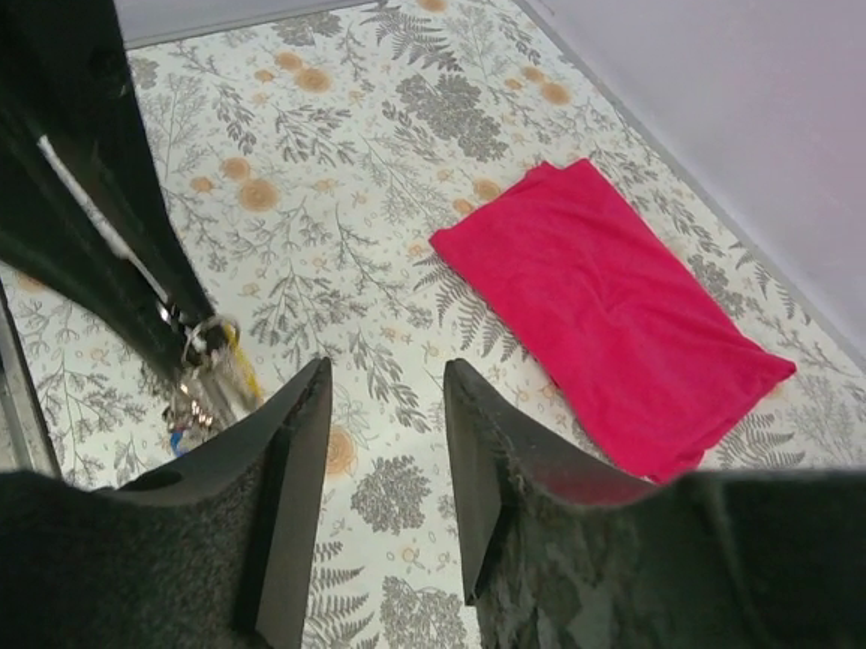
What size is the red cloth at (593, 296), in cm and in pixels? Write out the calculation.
Real span ~ 30.2 cm
Opposite edges: (499, 198), (723, 433)
Span in pixels = sqrt((723 - 499)**2 + (433 - 198)**2) = 325 px
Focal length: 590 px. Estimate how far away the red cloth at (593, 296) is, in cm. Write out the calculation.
Distance = focal length * real span / span in pixels = 590 * 30.2 / 325 = 54.8 cm
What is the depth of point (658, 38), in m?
0.695
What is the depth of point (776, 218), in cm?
64.9
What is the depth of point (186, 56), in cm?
65.7
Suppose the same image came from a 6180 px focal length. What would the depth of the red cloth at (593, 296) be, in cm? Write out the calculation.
Distance = focal length * real span / span in pixels = 6180 * 30.2 / 325 = 574.3 cm
